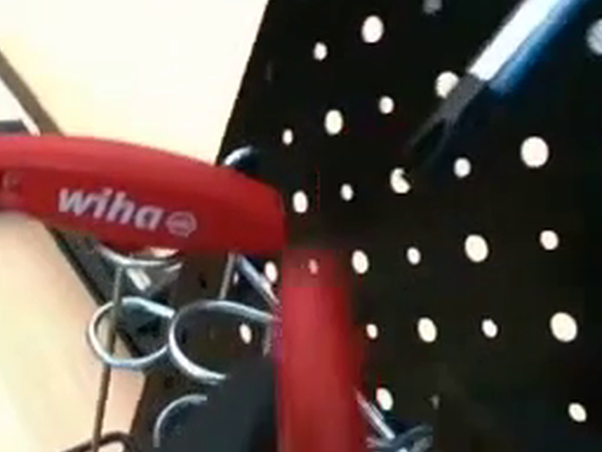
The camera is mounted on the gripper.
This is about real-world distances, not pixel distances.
> how far away is the spot at (104, 175) from the spot at (549, 203)
10.0 cm
> How much larger is the depth of the spot at (549, 203) than that of the spot at (264, 389)?
6.2 cm
> From the camera's viewpoint, is the spot at (57, 399) closer in than the spot at (172, 231)? True or false?
false
> Tell me which of the spot at (476, 413) and the spot at (104, 175) sits nearer to the lens.
the spot at (476, 413)
